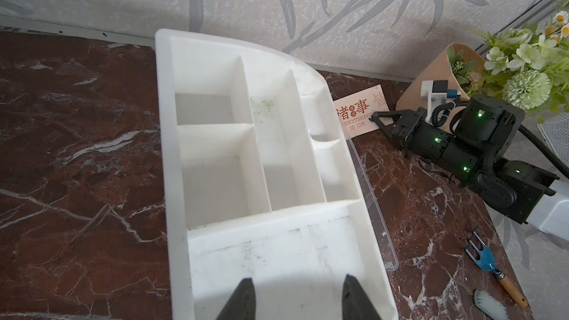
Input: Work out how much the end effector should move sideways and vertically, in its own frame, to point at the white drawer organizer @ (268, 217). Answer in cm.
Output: Shift 2.1 cm left and 2.5 cm down.
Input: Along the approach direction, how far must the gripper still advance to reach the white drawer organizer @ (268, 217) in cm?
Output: The white drawer organizer is 6.8 cm ahead.
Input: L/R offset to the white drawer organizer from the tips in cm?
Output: Estimate: 2.1 cm left.
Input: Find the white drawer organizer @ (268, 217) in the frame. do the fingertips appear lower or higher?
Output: The fingertips are lower in the frame.
